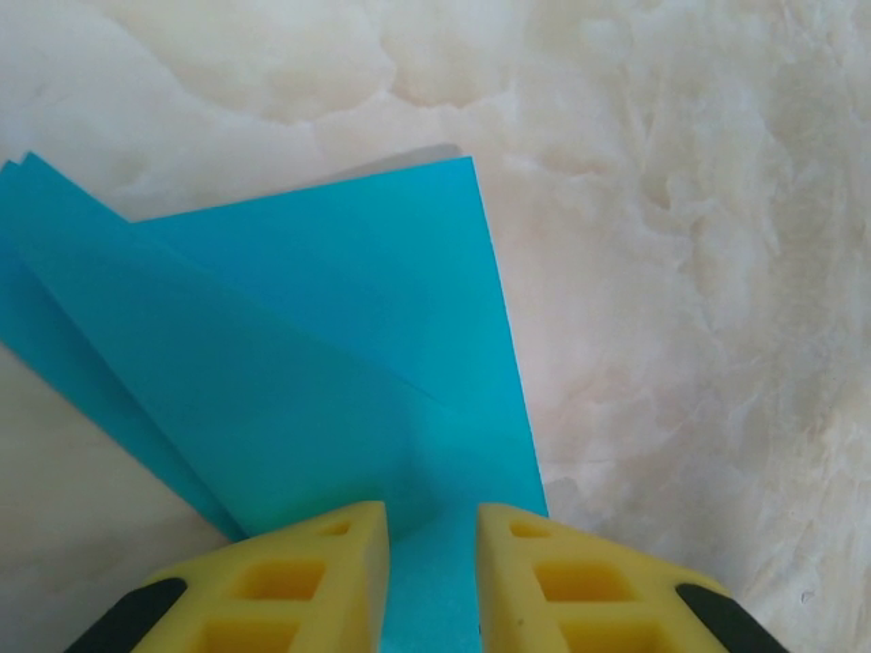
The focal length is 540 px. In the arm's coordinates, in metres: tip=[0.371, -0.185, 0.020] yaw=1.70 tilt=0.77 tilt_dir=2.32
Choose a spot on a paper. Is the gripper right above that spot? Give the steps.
Paper: pixel (306, 343)
Where the gripper would land: (410, 515)
Gap right in the picture ≈ -0.020 m
Gap up in the picture ≈ 0.033 m
Picture right, in the arm's axes = (cos(yaw), sin(yaw)) = (cos(1.70), sin(1.70)) = (-0.129, 0.992)
Picture up, in the arm's axes = (-sin(yaw), cos(yaw)) = (-0.992, -0.129)
Move = gap right × picture right + gap up × picture up = -0.020 × (-0.129, 0.992) + 0.033 × (-0.992, -0.129) = (-0.030, -0.024) m
Target = tip + move = (0.371, -0.185) + (-0.030, -0.024) = (0.341, -0.209) m
Length of the move = √((-0.030)² + (-0.024)²) = 0.038 m
Lined up (within 0.02 m)? 0.038 ≥ 0.02, so no
